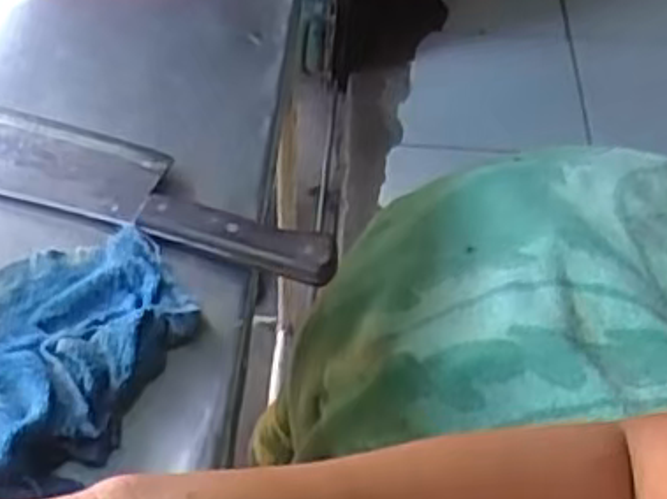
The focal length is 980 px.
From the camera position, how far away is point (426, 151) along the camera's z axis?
1812 millimetres

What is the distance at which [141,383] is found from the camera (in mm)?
579

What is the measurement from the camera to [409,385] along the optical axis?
2.291 ft

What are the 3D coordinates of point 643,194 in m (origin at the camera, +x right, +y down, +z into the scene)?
(0.265, -0.047, 0.844)

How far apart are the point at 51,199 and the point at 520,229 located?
0.366 m

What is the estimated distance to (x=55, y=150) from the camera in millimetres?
720

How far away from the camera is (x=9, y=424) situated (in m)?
0.519

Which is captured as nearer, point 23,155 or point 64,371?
point 64,371

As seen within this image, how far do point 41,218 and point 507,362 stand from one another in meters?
0.341

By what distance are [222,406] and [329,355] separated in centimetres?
21.5

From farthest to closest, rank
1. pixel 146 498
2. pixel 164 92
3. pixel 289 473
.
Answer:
pixel 164 92
pixel 289 473
pixel 146 498

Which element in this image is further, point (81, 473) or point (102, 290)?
point (102, 290)

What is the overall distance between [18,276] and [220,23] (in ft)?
1.160

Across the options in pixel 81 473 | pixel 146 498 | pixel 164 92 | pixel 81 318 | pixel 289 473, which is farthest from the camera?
pixel 164 92

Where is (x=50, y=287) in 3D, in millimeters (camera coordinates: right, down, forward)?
(-182, 24, 627)

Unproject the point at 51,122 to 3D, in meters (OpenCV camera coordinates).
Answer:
(-0.214, -0.097, 0.740)

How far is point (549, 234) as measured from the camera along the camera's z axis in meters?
0.779

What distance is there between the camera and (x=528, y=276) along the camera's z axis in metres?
0.755

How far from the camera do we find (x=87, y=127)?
74.1 cm

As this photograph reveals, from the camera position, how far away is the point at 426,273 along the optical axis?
800 millimetres

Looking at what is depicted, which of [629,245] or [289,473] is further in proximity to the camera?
[629,245]

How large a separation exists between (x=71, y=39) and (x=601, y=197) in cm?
47.1

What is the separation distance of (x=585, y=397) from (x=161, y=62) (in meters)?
0.428
